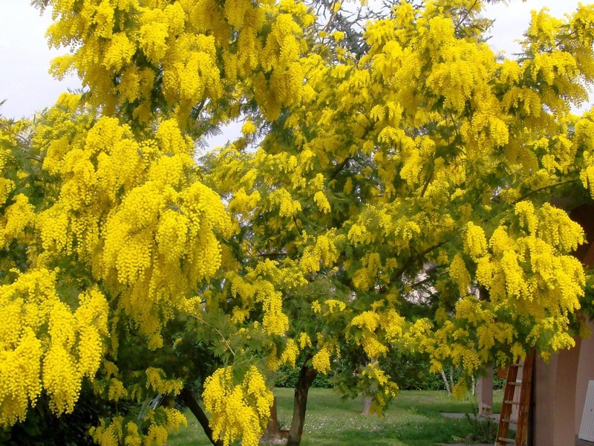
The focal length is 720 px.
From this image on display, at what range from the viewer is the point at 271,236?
25.6ft

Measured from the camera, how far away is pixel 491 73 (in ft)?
19.3

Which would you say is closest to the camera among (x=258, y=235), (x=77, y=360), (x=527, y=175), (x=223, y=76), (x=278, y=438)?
(x=77, y=360)

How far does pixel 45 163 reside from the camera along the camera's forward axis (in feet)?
15.2

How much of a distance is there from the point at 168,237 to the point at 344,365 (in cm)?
532

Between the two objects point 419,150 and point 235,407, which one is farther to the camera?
point 419,150

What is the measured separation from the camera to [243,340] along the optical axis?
5.20 metres

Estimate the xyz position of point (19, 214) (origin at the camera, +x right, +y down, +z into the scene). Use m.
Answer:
(-1.79, -0.06, 4.67)

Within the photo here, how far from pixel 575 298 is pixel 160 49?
3.31 metres

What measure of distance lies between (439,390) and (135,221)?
2152 cm

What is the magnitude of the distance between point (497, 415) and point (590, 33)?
12620 mm

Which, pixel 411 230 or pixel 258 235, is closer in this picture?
pixel 411 230

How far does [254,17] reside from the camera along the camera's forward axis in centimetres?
533

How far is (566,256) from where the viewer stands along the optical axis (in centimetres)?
525

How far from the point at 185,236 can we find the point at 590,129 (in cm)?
446

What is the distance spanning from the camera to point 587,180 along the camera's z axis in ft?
20.2

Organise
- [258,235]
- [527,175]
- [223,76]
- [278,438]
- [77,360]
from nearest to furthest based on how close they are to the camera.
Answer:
[77,360] < [223,76] < [527,175] < [258,235] < [278,438]

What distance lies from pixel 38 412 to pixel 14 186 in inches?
104

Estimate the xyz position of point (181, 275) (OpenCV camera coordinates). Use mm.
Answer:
(-655, 297, 4094)

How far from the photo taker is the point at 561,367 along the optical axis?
31.4 ft

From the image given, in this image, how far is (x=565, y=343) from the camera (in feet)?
20.6

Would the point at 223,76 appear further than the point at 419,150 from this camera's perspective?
No

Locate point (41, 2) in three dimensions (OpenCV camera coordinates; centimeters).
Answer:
(-175, -150, 493)
